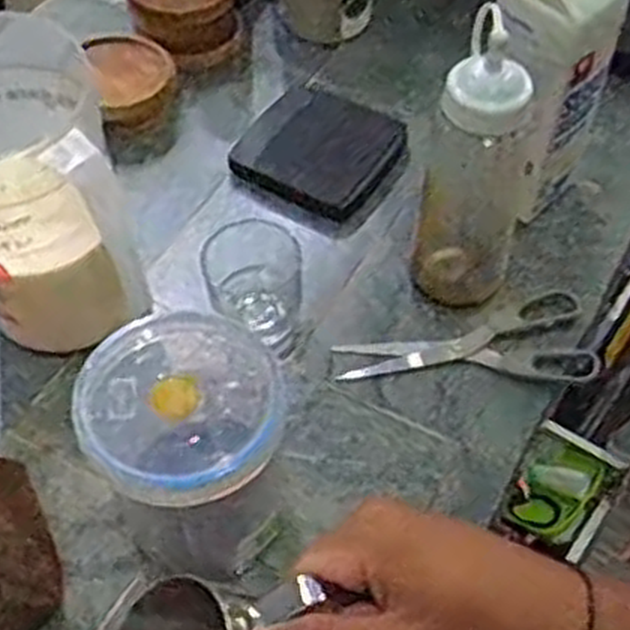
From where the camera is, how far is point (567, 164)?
2.815 ft

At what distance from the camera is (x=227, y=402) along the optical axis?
0.542 metres

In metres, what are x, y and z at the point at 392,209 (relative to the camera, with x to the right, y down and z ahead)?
(0.067, -0.092, 0.841)

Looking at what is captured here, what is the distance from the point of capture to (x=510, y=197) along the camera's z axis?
0.806 metres

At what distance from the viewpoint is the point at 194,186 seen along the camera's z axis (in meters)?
0.863

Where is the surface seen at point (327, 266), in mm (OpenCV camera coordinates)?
(11, -39, 788)

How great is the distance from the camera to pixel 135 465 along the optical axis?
0.518 meters

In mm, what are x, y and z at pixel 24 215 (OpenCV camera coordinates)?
(-182, -62, 621)

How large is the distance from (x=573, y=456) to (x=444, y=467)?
282 millimetres

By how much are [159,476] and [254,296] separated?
0.264m

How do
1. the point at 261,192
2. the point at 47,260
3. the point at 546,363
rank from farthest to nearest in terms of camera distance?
the point at 261,192, the point at 546,363, the point at 47,260

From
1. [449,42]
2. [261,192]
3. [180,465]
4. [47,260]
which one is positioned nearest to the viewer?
[180,465]

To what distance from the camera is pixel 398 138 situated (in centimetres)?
87.7

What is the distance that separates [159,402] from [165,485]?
0.163 feet

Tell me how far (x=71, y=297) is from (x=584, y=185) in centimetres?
45.4

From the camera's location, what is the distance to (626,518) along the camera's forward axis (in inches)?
56.70

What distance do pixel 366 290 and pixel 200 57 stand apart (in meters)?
0.307

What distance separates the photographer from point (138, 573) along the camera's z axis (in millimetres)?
640

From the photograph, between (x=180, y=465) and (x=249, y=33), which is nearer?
(x=180, y=465)

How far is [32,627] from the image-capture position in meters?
0.616

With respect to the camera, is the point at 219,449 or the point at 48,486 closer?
the point at 219,449

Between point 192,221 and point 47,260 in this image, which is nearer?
point 47,260

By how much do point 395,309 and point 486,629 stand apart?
45.4 centimetres
